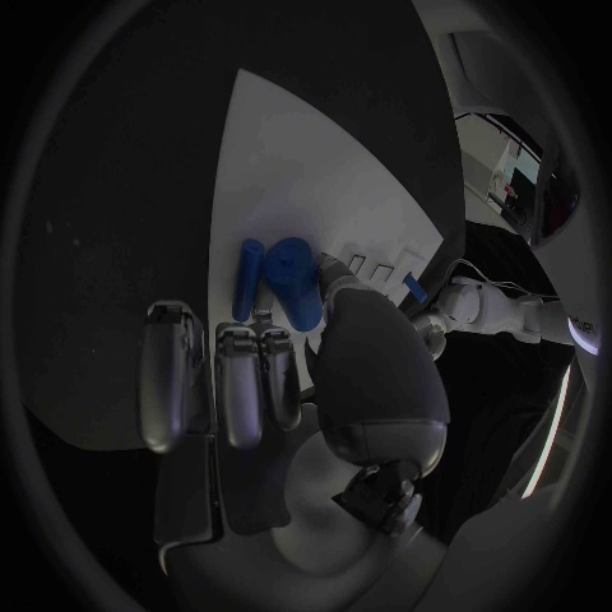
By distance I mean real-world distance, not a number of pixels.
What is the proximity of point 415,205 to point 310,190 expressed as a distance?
0.418 feet

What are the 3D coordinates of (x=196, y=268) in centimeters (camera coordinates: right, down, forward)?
(-6.4, -1.8, 9.2)

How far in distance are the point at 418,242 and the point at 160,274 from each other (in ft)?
0.886

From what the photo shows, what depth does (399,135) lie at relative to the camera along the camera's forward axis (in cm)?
8.9

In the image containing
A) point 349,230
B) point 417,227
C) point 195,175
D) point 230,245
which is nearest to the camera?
point 195,175

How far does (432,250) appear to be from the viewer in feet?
0.772

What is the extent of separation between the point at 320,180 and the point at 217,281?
0.078 m

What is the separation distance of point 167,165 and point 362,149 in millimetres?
107

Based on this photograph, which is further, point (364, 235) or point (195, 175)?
point (364, 235)

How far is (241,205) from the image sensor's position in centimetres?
7.8

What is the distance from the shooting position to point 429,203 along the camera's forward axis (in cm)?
15.4

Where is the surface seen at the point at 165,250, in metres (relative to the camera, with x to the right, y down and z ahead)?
(-0.076, -0.024, 0.076)

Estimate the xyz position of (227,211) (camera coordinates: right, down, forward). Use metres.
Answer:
(-0.037, -0.038, 0.076)

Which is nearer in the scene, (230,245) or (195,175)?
(195,175)

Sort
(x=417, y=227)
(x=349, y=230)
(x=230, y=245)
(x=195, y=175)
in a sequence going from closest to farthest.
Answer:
(x=195, y=175), (x=230, y=245), (x=349, y=230), (x=417, y=227)

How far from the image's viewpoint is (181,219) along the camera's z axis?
0.072 metres

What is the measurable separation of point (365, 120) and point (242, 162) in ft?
0.242

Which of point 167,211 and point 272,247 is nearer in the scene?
point 167,211

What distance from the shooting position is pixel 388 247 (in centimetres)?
16.1

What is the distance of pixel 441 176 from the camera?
13.6cm

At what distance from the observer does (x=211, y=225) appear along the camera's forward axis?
7.8 cm

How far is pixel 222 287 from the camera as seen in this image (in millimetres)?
103
